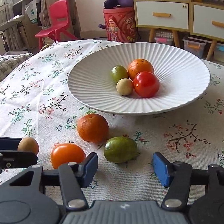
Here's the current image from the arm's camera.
Can I get the width of the green fruit located at (120, 149)? Answer in a sentence.
The span of the green fruit located at (120, 149) from edge to edge is 0.035 m.
Which one is closer to the lens, the green fruit located at (120, 149) or the red tomato located at (146, 84), in this image? Answer in a sentence.
The nearer to the camera, of the green fruit located at (120, 149) and the red tomato located at (146, 84), is the green fruit.
